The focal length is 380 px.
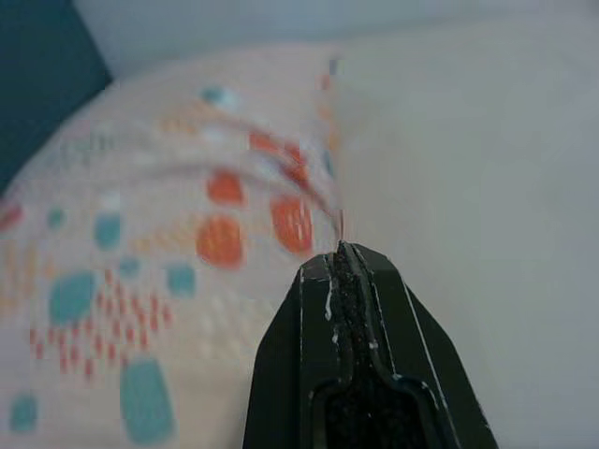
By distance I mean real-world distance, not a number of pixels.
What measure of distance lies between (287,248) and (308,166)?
67 millimetres

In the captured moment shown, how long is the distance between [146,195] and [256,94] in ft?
0.384

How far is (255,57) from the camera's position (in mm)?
323

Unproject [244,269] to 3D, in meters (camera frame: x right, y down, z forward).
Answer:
(-0.028, 0.021, 0.175)

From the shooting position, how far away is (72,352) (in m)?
0.149

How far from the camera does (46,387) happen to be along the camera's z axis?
144 millimetres

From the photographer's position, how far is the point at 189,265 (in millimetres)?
169

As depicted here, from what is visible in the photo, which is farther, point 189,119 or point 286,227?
point 189,119

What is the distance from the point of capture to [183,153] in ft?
0.689

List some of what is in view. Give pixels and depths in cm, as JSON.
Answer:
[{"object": "pillow", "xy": [141, 243], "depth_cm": 17.3}]

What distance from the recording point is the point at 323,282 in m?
0.077

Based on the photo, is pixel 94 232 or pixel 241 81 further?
pixel 241 81

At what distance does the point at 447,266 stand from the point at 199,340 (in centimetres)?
18.8

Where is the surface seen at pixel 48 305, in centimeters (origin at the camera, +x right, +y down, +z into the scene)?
(-11.4, 3.5, 16.0)

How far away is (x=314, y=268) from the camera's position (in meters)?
0.084

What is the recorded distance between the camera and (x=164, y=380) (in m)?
0.144

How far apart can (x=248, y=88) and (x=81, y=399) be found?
21.5 cm

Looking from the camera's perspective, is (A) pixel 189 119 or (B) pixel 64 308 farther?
(A) pixel 189 119
